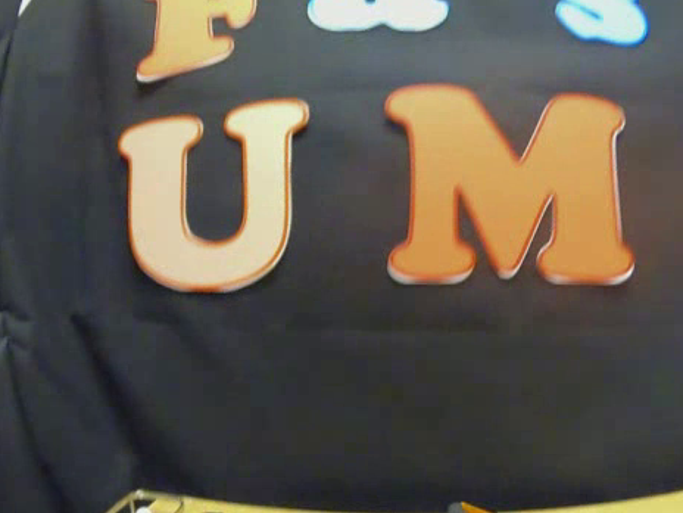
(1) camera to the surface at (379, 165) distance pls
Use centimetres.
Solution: 63.9 cm
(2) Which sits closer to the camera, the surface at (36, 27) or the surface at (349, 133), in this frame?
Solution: the surface at (349, 133)
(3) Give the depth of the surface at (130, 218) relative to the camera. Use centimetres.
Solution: 70.0 cm
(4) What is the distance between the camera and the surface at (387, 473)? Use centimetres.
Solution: 61.8 cm
